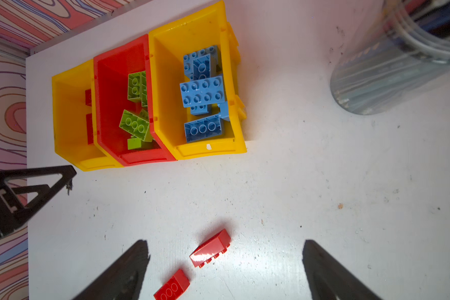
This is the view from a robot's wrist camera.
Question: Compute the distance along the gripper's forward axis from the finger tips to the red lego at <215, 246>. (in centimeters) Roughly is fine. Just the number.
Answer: 11

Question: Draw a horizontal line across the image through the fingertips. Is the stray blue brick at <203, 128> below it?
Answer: no

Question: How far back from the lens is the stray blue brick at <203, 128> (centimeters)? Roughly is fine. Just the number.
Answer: 28

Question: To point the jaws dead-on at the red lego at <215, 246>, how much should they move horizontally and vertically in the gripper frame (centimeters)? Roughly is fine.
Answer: left by 1, down by 15

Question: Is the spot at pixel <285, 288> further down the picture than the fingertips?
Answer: yes

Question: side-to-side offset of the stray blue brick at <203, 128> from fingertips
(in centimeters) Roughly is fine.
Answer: left by 3

